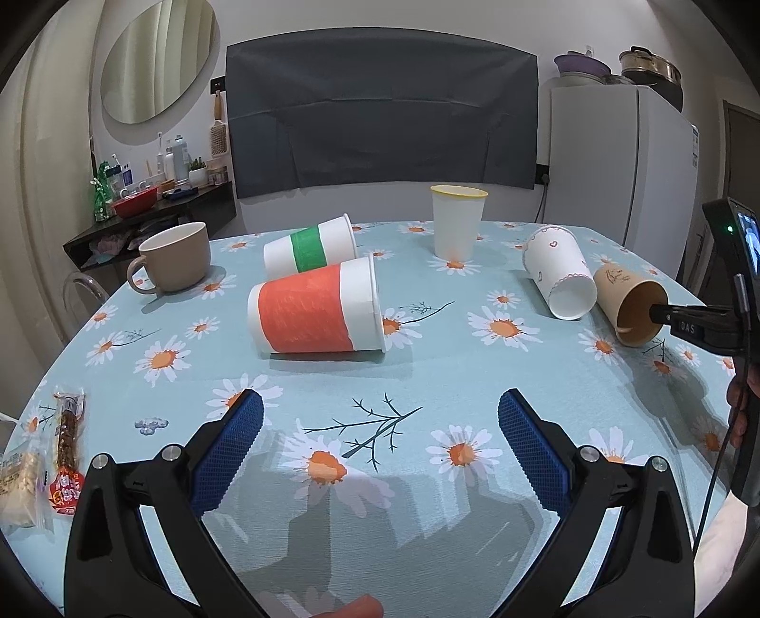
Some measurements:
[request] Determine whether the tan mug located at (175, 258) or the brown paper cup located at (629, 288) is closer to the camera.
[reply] The brown paper cup
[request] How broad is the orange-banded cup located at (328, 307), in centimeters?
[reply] ~5.5 centimetres
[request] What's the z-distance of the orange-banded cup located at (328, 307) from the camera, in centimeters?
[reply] ~17.7 centimetres
